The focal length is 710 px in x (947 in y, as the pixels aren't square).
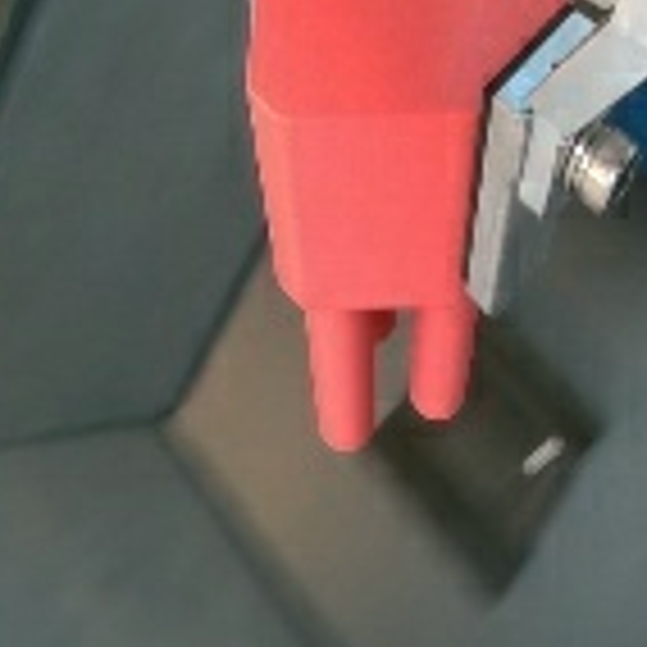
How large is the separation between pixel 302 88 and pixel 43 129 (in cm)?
46.9

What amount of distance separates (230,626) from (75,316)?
0.716ft

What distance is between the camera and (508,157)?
0.105 metres

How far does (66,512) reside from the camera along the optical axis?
0.578 metres

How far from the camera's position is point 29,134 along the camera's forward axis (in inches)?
20.74

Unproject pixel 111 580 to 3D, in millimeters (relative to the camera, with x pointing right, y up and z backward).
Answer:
(-161, -147, -555)

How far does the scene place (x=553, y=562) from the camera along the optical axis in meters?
0.470

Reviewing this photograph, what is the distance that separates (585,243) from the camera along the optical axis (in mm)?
464

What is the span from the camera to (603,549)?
456 mm

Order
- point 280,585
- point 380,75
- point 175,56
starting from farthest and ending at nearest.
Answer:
point 280,585 → point 175,56 → point 380,75

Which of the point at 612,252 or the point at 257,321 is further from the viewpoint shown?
the point at 257,321

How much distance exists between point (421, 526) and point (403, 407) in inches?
2.57

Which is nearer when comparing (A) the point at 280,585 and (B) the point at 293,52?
(B) the point at 293,52

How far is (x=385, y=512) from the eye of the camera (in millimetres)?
527

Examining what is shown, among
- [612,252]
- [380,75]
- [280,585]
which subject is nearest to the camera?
[380,75]

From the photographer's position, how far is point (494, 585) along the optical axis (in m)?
0.455

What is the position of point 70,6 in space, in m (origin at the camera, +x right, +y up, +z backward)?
(-0.177, 0.167, -0.502)

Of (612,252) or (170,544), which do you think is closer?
(612,252)

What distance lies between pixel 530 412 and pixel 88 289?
344 mm

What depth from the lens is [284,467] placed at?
0.568 m

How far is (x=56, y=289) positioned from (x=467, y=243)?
0.499m

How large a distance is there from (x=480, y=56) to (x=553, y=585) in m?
0.414

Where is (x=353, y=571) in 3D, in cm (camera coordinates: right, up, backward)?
(2.3, -14.0, -53.8)
